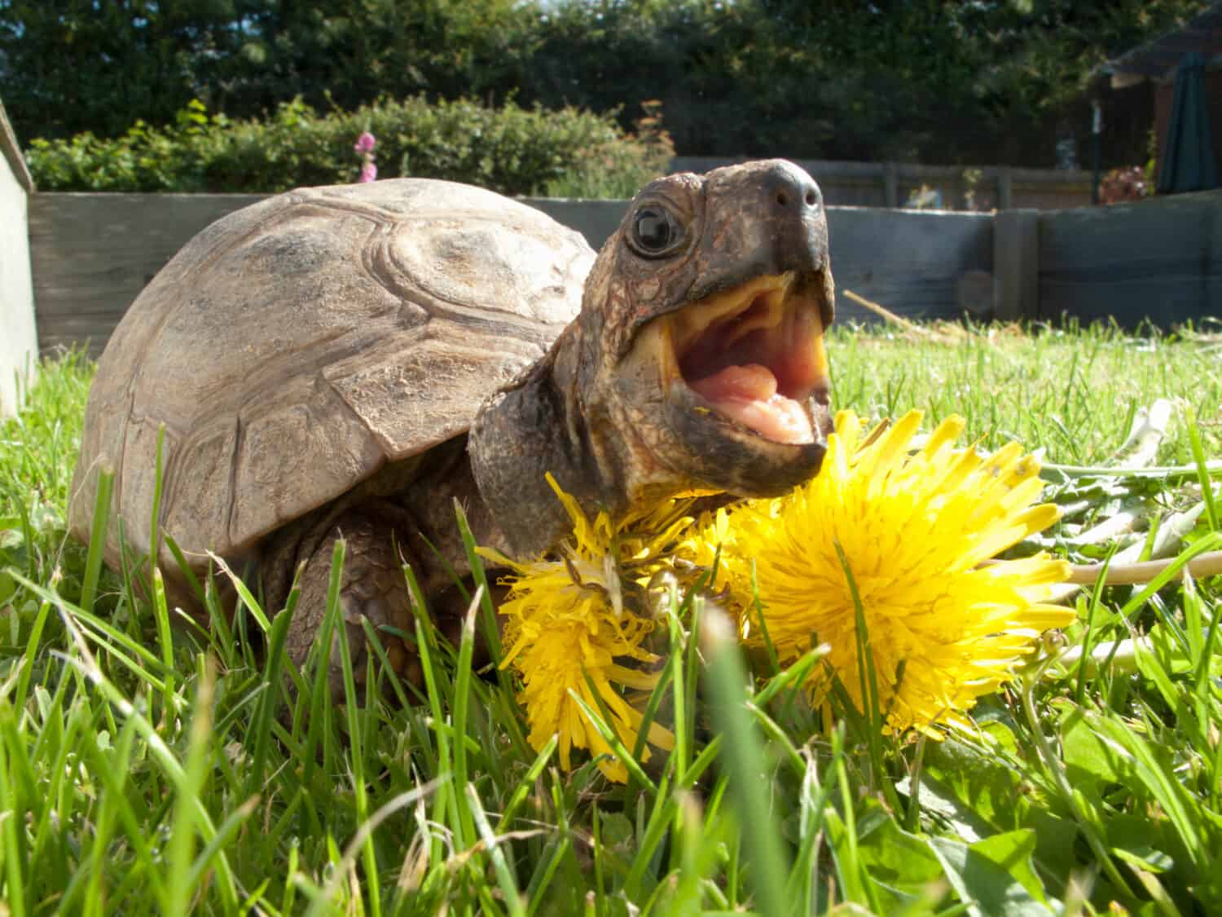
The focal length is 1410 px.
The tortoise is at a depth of 23.9 cm.
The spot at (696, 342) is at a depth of 18.3 cm.
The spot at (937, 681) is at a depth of 17.4 cm.
